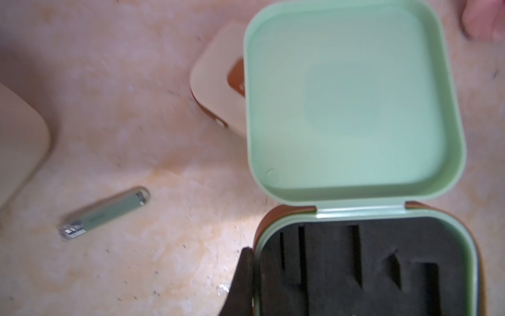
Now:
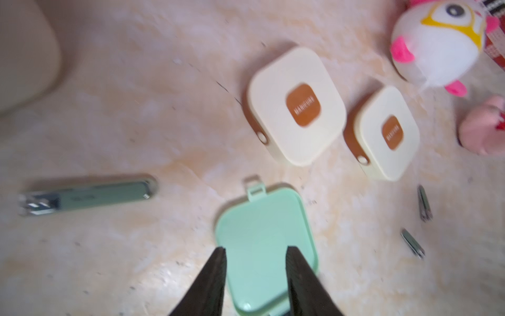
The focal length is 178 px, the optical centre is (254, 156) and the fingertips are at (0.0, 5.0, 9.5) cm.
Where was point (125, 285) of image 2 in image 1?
[150, 271]
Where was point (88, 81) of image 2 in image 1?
[73, 133]
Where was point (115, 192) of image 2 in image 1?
[117, 207]
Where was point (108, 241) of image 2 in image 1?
[127, 244]
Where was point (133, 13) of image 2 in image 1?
[84, 65]
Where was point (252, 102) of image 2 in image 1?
[196, 95]
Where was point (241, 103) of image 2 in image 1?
[194, 99]
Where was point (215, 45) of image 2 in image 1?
[156, 60]
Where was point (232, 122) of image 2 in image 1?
[192, 119]
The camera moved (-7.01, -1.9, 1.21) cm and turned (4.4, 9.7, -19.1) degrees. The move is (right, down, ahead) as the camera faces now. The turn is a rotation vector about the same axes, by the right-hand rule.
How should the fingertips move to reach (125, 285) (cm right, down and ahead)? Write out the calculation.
In image 1: (150, 271)
Lens distortion: small
Corrected for the turn = (150, 271) rotated by (-4.4, -9.7, 19.1) degrees = (54, 255)
Disparity in x = 54 - 125 = -71 px
Pixels from centre = 54 - 254 = -200 px
Depth = (focal length * move right - pixels from centre * move ahead) / disparity = (178 * (-7.01) - (-200) * 1.21) / (-71) = (-1247.78 - (-242)) / (-71) = -1005.78 / (-71) = 14.2 cm
Right of the camera ~ -10.4 cm
Down from the camera ~ 9.7 cm
Offset = (right, down, depth) - fingertips = (-10.4, 9.7, 14.2) - (0.0, 5.0, 9.5) = (-10.4, 4.7, 4.7) cm
Between the fingers? no
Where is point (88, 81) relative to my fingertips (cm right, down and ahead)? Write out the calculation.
In image 1: (73, 133)
Lens distortion: small
Corrected for the turn = (73, 133) rotated by (-4.4, -9.7, 19.1) degrees = (25, 69)
Disparity in x = 25 - 88 = -63 px
Pixels from centre = 25 - 254 = -229 px
Depth = (focal length * move right - pixels from centre * move ahead) / disparity = (178 * (-7.01) - (-229) * 1.21) / (-63) = (-1247.78 - (-277.09)) / (-63) = -970.69 / (-63) = 15.4 cm
Right of the camera ~ -14.5 cm
Down from the camera ~ -6.1 cm
Offset = (right, down, depth) - fingertips = (-14.5, -6.1, 15.4) - (0.0, 5.0, 9.5) = (-14.5, -11.1, 5.9) cm
Between the fingers? no
